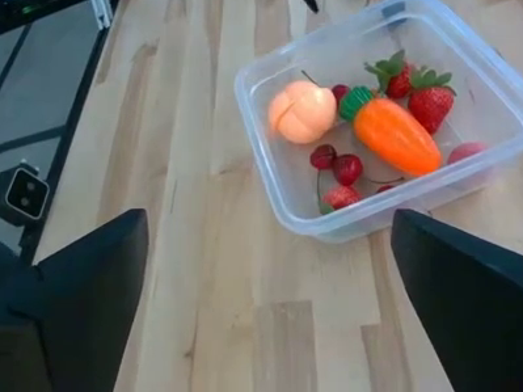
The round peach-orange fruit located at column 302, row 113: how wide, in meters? 0.055 m
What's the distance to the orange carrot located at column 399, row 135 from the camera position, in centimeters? 30.0 cm
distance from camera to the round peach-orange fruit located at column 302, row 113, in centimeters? 33.7 cm
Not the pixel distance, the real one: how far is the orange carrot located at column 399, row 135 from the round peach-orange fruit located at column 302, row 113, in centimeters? 7.6 cm
